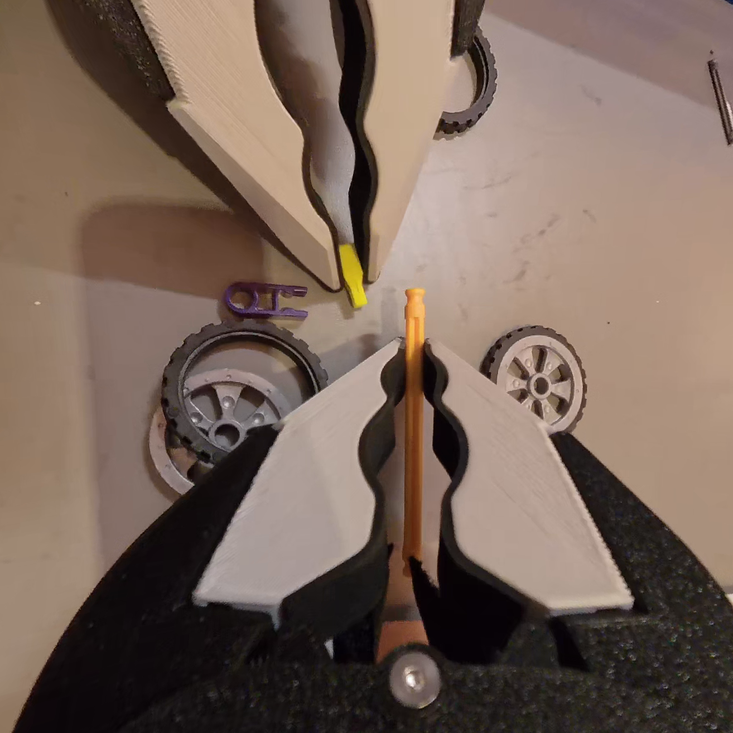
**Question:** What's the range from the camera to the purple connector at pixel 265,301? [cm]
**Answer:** approximately 14.8 centimetres

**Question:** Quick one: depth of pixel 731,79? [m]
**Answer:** approximately 0.215 metres

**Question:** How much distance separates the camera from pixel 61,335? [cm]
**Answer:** approximately 13.3 centimetres

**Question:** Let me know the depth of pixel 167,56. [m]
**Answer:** approximately 0.093 metres

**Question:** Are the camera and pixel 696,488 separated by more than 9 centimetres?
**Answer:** yes

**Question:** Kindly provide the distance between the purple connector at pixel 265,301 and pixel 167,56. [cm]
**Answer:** approximately 6.7 centimetres

